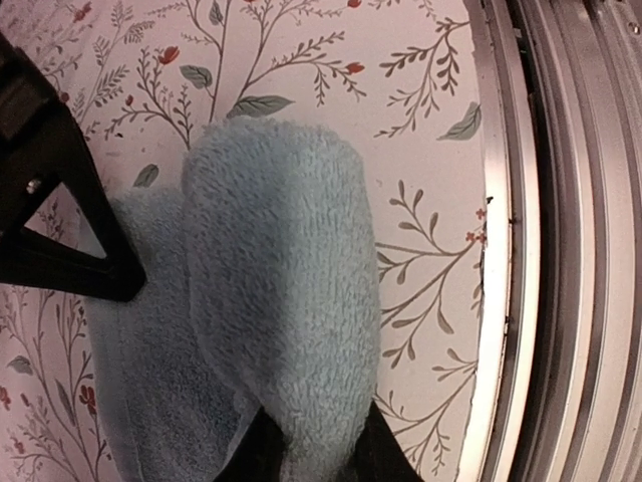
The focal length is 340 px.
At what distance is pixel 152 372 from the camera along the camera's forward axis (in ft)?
0.41

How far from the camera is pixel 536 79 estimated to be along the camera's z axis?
143mm

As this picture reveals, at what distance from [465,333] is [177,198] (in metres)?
0.13

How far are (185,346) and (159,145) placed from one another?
0.308ft

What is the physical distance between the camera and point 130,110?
153 millimetres

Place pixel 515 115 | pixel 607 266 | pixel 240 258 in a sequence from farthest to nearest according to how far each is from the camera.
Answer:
pixel 515 115 > pixel 607 266 > pixel 240 258

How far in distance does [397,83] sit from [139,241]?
133mm

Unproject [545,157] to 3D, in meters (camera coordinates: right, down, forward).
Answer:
(0.115, -0.040, 0.144)

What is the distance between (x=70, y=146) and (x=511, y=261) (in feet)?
0.58

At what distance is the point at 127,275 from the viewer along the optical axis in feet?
0.42

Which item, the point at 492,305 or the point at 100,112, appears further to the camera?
the point at 100,112

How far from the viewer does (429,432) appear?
0.12m

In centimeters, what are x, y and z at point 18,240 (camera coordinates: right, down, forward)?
(-11.4, 0.2, 9.5)

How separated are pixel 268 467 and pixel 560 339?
13.7 centimetres

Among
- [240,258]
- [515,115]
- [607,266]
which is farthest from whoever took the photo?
[515,115]

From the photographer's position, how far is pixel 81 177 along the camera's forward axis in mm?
96

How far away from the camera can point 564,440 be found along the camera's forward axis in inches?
4.42

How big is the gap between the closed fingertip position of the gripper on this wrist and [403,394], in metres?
0.05

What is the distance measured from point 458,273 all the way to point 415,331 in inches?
1.13

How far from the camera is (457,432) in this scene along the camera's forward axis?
120mm

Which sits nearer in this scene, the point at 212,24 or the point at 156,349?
the point at 156,349

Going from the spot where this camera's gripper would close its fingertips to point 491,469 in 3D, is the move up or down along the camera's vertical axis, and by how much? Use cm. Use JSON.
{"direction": "down", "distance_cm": 6.1}

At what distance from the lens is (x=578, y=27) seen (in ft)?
0.44

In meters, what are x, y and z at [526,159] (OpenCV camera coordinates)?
(0.102, -0.038, 0.144)

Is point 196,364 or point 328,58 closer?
point 196,364

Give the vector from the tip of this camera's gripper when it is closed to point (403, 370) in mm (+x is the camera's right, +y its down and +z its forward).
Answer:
(34, 1, 32)

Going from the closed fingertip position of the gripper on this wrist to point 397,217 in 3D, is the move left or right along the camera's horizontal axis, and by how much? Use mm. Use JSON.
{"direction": "right", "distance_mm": 31}
